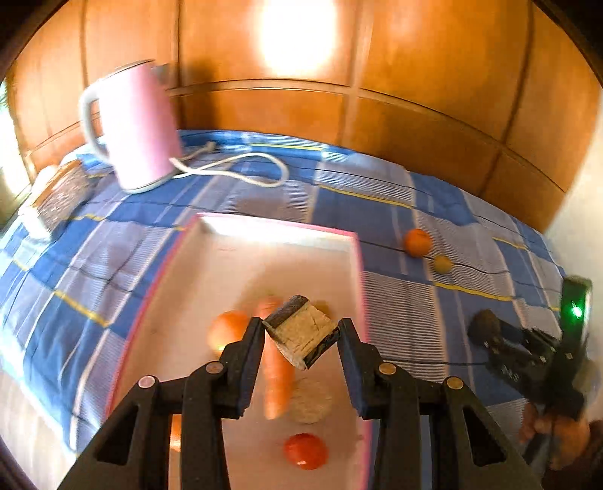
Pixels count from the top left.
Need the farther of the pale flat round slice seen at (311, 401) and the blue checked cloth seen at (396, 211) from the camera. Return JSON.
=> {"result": "blue checked cloth"}
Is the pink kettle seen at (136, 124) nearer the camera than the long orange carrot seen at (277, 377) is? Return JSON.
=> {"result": false}
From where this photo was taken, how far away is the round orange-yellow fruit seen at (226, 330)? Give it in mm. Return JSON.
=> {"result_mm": 163}
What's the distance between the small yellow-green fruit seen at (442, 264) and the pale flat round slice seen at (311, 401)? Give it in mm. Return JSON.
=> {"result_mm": 239}
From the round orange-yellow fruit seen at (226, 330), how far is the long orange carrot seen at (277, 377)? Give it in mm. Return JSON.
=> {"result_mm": 54}
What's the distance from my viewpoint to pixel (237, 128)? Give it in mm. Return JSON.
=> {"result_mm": 444}
